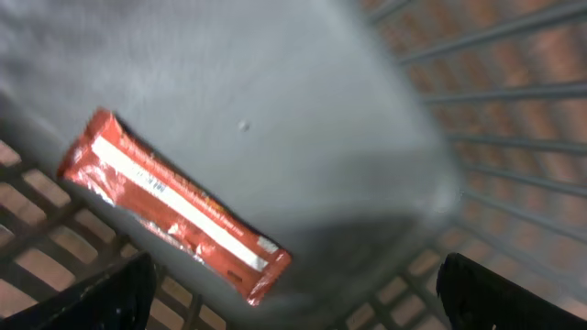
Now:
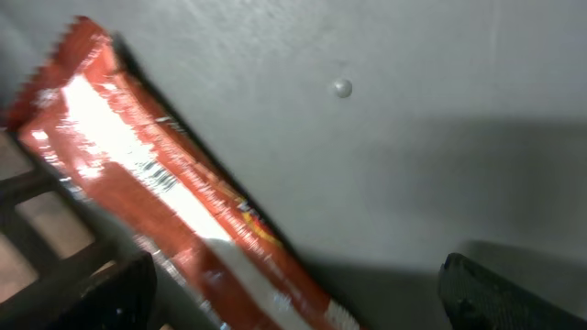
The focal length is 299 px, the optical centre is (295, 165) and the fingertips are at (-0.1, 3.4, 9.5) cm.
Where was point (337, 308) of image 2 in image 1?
[264, 239]
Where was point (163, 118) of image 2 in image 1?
[153, 154]
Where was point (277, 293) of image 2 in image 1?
[230, 236]
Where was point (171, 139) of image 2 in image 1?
[160, 165]
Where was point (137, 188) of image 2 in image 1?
[145, 194]
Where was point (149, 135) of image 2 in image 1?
[148, 164]
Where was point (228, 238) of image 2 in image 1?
[199, 213]
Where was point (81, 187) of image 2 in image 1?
[111, 199]
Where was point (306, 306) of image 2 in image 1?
[247, 240]
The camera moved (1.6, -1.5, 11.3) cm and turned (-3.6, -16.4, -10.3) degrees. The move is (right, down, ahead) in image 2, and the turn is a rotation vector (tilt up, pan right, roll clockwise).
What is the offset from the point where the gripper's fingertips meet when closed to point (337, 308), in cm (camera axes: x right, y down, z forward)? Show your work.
Same point in image 1: (264, 239)
Lens distortion: small
With the camera's turn undone = (264, 239) rotated by (3.6, 16.4, 10.3) degrees = (339, 221)
Shift in y = 221 - 308 = -87 px
Pixels from centre = 221 - 165 = 56 px
Depth = (focal length × move down - pixels from centre × move ahead) / shift = (299 × (-1.5) - 56 × 11.3) / (-87) = (-448.5 - 632.8) / (-87) = -1081.3 / (-87) = 12.4 cm
Right of the camera = (x - centre x) × depth / focal length = (337 - 295) × 12.4 / 299 = 1.7 cm
Down from the camera = (y - centre y) × depth / focal length = (308 - 165) × 12.4 / 299 = 5.9 cm
Offset = (right, down, depth) - fingertips = (1.7, 5.9, 12.4) - (-0.1, 3.4, 9.5) = (1.8, 2.5, 2.9) cm
Between the fingers? no
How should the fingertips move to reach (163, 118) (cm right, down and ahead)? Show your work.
Same point in image 1: (153, 154)
Lens distortion: small
With the camera's turn undone = (153, 154) rotated by (3.6, 16.4, 10.3) degrees = (252, 121)
Shift in x = 252 - 163 = 89 px
Pixels from centre = 252 - 295 = -43 px
Depth = (focal length × move right - pixels from centre × move ahead) / shift = (299 × 1.6 - (-43) × 11.3) / 89 = (478.4 - (-485.9)) / 89 = 964.3 / 89 = 10.8 cm
Right of the camera = (x - centre x) × depth / focal length = (163 - 295) × 10.8 / 299 = -4.8 cm
Down from the camera = (y - centre y) × depth / focal length = (118 - 165) × 10.8 / 299 = -1.7 cm
Offset = (right, down, depth) - fingertips = (-4.8, -1.7, 10.8) - (-0.1, 3.4, 9.5) = (-4.7, -5.1, 1.3) cm
Between the fingers? no
